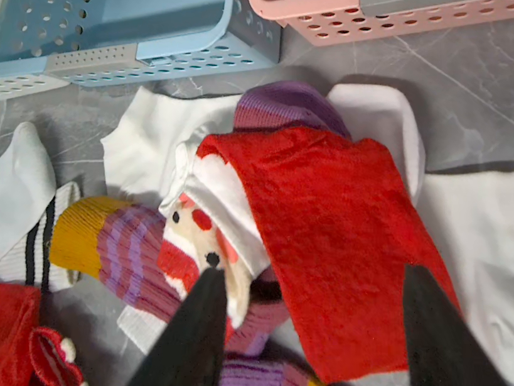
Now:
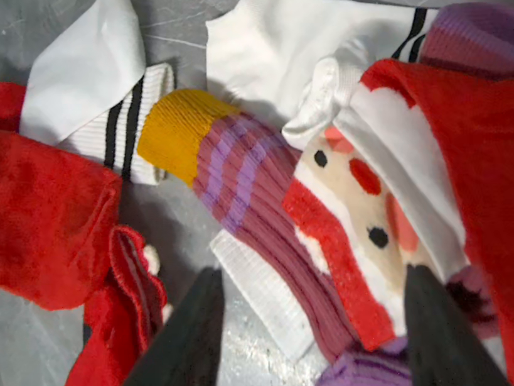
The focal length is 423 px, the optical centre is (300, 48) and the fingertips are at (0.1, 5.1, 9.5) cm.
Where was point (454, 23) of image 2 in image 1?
[250, 100]
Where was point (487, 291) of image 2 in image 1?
[276, 273]
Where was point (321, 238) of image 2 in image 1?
[182, 276]
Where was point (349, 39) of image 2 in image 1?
[198, 127]
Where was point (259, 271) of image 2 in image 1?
[155, 329]
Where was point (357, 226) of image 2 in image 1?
[201, 256]
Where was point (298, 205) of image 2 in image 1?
[166, 257]
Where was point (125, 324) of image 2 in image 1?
out of view
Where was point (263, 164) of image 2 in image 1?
[145, 237]
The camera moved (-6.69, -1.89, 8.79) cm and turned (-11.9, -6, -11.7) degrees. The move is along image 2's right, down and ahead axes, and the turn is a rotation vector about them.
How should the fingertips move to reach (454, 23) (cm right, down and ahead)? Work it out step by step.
In image 1: (250, 100)
Lens distortion: small
Without the rotation = (250, 100) rotated by (11.9, 6, 11.7) degrees = (294, 6)
Disparity in x = 294 − 454 = -160 px
Pixels from centre = 294 − 300 = -6 px
Depth = (focal length × move right − pixels from centre × move ahead) / disparity = (423 × (-6.69) − (-6) × 8.79) / (-160) = (-2829.87 − (-52.74)) / (-160) = -2777.13 / (-160) = 17.4 cm
Right of the camera = (x − centre x) × depth / focal length = (454 − 300) × 17.4 / 423 = 6.3 cm
Down from the camera = (y − centre y) × depth / focal length = (23 − 48) × 17.4 / 423 = -1.0 cm
From the fingertips = (right, down, depth) − fingertips = (6.3, -1.0, 17.4) − (0.1, 5.1, 9.5) = (6.2, -6.1, 7.9) cm
Between the fingers? no
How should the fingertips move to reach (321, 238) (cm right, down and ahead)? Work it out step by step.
In image 1: (182, 276)
Lens distortion: small
Without the rotation = (182, 276) rotated by (11.9, 6, 11.7) degrees = (205, 148)
Disparity in x = 205 − 321 = -116 px
Pixels from centre = 205 − 300 = -95 px
Depth = (focal length × move right − pixels from centre × move ahead) / disparity = (423 × (-6.69) − (-95) × 8.79) / (-116) = (-2829.87 − (-835.05)) / (-116) = -1994.82 / (-116) = 17.2 cm
Right of the camera ≈ 0.9 cm
Down from the camera ≈ 7.2 cm
From the fingertips = (right, down, depth) − fingertips = (0.9, 7.2, 17.2) − (0.1, 5.1, 9.5) = (0.8, 2.1, 7.7) cm
Between the fingers? no
